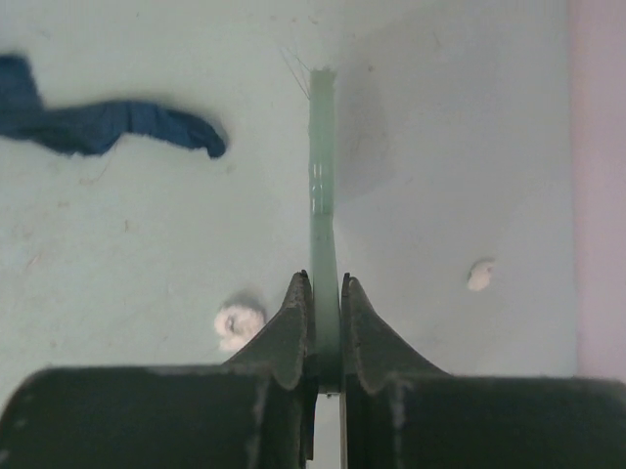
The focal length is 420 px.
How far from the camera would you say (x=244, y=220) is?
31.4cm

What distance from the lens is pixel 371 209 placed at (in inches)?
14.39

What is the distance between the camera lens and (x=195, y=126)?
276mm

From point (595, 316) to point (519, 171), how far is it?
0.284 m

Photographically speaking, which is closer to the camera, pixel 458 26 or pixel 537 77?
pixel 458 26

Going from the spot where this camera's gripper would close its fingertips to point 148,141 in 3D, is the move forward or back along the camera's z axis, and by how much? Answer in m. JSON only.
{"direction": "forward", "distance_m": 0.119}

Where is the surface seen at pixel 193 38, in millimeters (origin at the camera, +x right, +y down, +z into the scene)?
(-73, -121, 263)

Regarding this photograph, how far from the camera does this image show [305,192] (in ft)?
1.086

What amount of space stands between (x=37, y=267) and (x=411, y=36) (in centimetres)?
31.1

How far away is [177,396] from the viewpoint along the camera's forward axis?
0.109ft

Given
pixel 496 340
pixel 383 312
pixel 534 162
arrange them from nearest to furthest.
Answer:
pixel 383 312 < pixel 534 162 < pixel 496 340

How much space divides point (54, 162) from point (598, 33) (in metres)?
0.474

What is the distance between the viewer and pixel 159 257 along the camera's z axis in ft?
0.963

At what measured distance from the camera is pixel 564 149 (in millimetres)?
470

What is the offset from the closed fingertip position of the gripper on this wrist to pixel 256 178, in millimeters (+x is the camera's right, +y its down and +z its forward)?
(-47, -58, 160)

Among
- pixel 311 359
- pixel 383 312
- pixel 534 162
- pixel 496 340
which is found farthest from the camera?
pixel 496 340

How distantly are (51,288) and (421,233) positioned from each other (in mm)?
300

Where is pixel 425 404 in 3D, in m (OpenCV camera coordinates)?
(0.009, 0.013, 0.032)

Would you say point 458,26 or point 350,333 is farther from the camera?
point 458,26

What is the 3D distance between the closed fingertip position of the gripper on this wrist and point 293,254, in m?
0.195

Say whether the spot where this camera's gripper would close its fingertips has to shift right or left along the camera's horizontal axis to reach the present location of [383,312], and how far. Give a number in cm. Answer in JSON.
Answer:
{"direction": "right", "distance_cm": 6.3}

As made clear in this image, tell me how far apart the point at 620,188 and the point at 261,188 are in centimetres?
40.1

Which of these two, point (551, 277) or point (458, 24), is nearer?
point (458, 24)

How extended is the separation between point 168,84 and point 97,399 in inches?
10.38

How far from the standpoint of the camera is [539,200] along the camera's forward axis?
476mm

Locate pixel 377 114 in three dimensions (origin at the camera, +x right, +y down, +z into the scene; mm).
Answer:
(52, -97, 340)

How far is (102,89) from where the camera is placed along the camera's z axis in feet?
0.817
